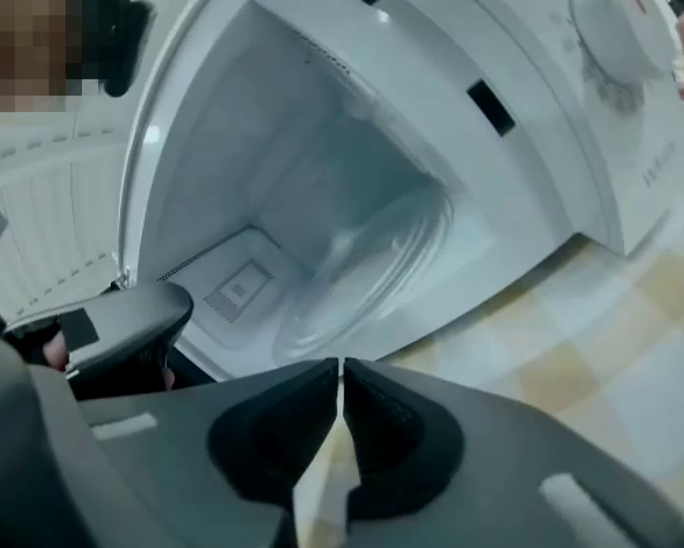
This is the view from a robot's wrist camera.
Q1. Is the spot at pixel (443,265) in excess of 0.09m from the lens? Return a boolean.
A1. True

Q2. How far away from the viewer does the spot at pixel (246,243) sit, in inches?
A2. It's 14.3in away.

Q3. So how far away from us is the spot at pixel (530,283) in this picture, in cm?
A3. 10.2cm from the camera.

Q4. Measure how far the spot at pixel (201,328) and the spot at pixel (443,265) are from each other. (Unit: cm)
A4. Just about 25.9cm.

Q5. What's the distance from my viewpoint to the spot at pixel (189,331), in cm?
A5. Its depth is about 20.3cm.

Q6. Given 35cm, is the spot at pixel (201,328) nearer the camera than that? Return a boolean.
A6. True

